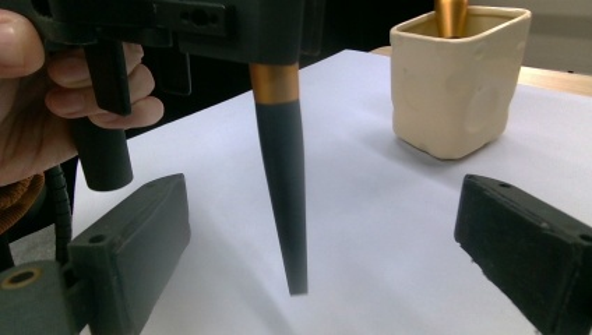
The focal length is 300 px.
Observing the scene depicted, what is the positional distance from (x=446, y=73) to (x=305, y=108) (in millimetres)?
221

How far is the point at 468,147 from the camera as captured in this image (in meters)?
0.26

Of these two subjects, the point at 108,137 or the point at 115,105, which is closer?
the point at 115,105

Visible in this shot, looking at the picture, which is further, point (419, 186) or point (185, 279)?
point (419, 186)

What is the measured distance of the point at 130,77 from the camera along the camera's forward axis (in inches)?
5.85

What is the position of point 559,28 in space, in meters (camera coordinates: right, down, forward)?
(0.982, -0.516, 1.124)

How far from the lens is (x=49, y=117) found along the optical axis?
0.16 meters

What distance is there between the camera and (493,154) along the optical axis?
26.8 cm

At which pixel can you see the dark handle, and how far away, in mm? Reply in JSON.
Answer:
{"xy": [282, 189], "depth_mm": 118}

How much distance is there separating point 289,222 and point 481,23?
0.835 feet

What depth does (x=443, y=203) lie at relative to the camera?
23.5 centimetres

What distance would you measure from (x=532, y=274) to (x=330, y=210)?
0.19m

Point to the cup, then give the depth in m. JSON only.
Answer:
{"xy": [453, 90], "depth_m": 0.227}

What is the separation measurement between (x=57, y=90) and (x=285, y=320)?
0.17m

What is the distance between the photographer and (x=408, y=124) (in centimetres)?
28.4

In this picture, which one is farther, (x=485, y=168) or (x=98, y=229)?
(x=485, y=168)

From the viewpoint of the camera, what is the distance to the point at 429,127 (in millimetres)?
260

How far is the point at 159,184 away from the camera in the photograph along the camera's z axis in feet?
0.28

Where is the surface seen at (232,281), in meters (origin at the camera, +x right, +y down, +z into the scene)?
(-0.045, 0.082, 0.218)
